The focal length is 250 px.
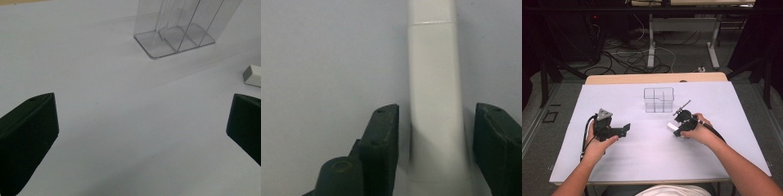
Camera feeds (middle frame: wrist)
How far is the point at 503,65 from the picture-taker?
4.31 inches

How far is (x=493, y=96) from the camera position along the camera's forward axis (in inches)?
4.28

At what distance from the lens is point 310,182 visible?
118 mm

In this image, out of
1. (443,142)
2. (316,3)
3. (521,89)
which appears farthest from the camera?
(316,3)

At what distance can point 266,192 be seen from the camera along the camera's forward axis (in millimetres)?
121

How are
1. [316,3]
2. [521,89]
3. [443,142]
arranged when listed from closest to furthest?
[443,142] → [521,89] → [316,3]

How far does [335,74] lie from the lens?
0.123m

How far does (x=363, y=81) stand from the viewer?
120 millimetres

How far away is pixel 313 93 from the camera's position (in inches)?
4.87

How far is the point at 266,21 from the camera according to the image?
0.133 m

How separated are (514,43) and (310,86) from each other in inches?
3.81

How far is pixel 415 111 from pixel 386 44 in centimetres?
4.9

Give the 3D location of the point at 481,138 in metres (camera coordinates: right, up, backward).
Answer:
(0.030, -0.014, -0.082)

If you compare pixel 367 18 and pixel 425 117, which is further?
pixel 367 18

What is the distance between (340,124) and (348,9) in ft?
0.182

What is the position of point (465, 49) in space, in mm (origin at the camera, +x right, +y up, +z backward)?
(34, 22, -114)

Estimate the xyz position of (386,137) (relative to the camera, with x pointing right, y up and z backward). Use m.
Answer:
(-0.001, -0.011, -0.073)

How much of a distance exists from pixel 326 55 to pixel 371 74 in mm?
24

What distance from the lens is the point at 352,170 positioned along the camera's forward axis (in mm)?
66

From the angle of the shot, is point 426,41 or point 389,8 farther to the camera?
point 389,8

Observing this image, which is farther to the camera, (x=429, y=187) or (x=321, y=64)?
(x=321, y=64)

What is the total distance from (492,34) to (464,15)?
15 mm
